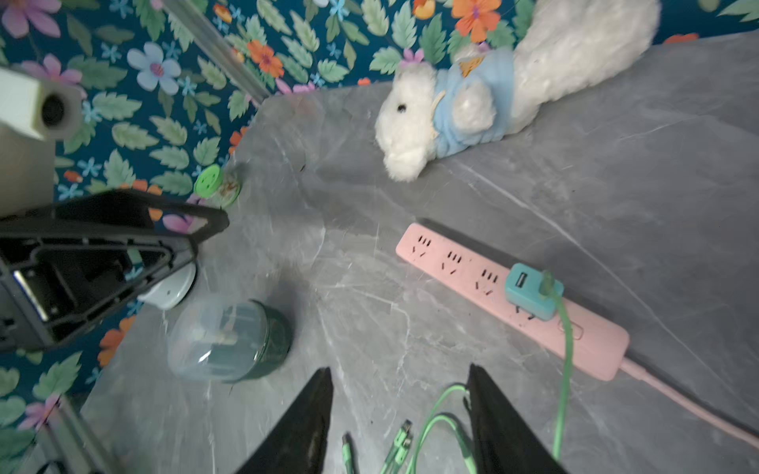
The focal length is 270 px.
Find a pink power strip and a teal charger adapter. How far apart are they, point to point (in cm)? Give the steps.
Pink power strip: pixel (472, 275), depth ≈ 28.0 cm
Teal charger adapter: pixel (525, 297), depth ≈ 21.0 cm
Gap across the image ≈ 2.1 cm
Depth gap = 28.0 − 21.0 = 7.0 cm
Straight-line distance = √(gap across the image² + depth gap²) = √(2.1² + 7.0²) = 7.3 cm
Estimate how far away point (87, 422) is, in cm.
46.6
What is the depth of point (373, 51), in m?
0.502
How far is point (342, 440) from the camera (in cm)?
29.2
